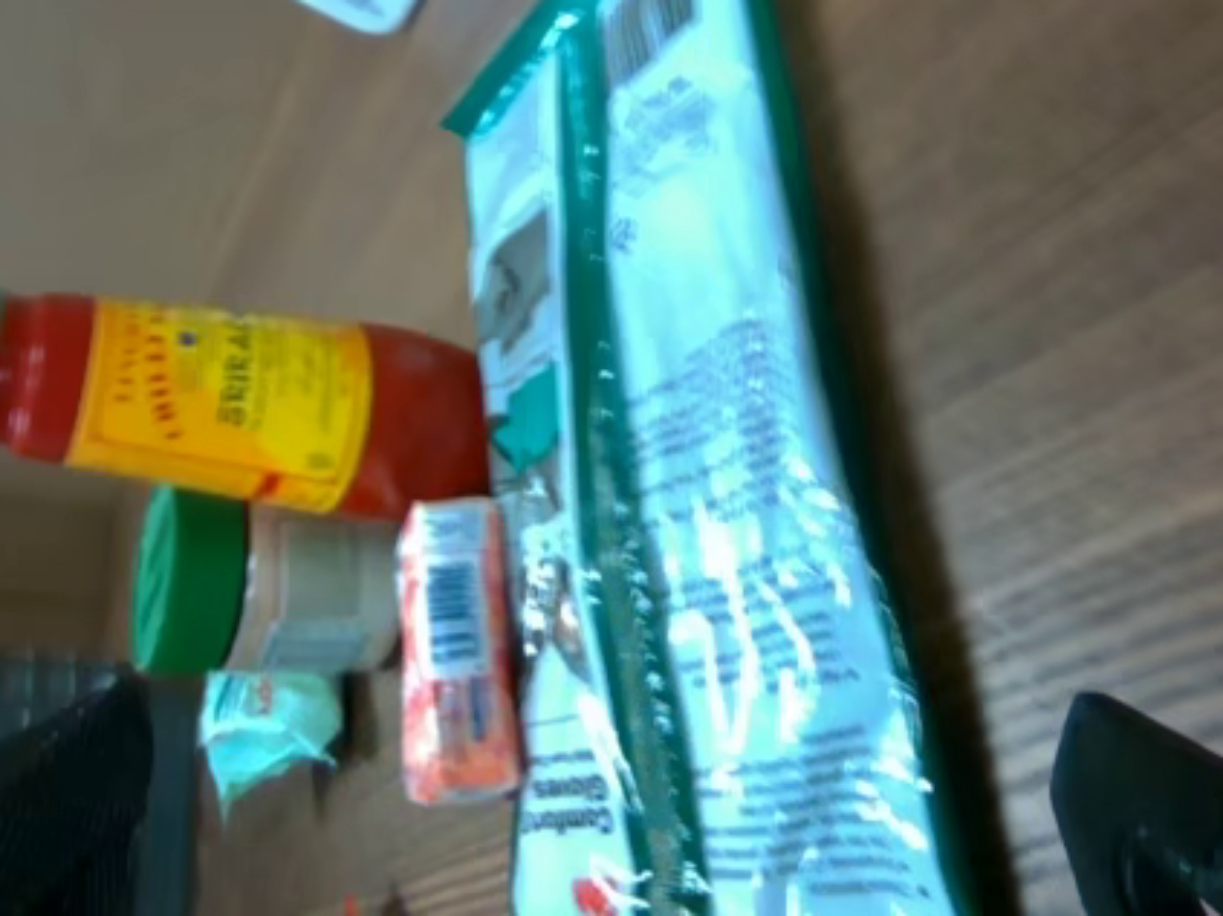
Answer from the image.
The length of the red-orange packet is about 3 inches.
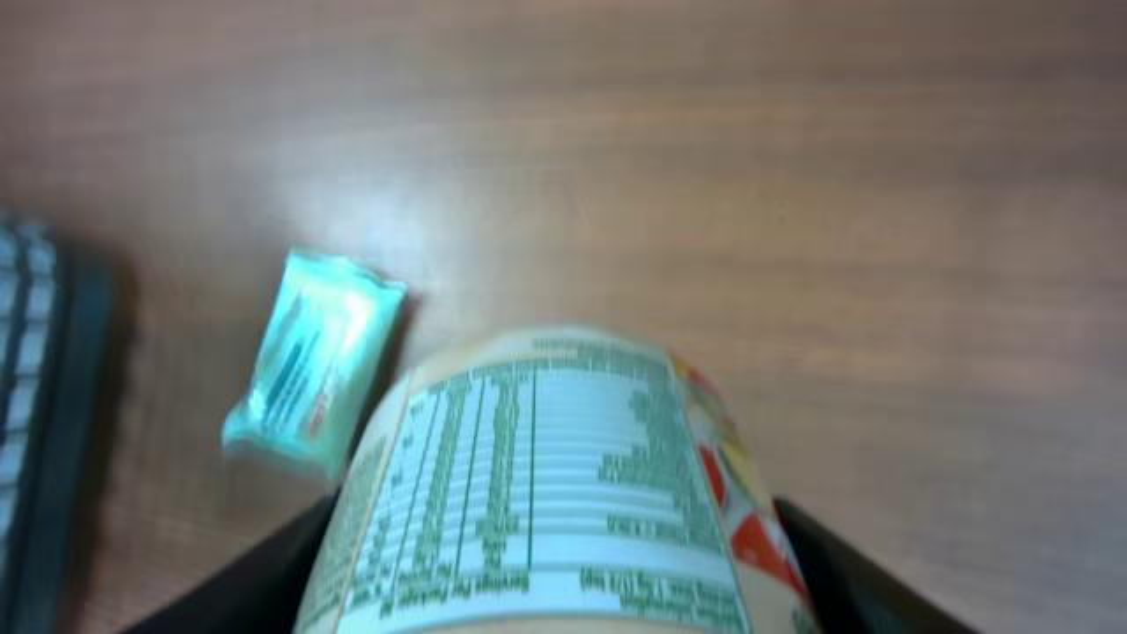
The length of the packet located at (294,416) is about 5 inches.
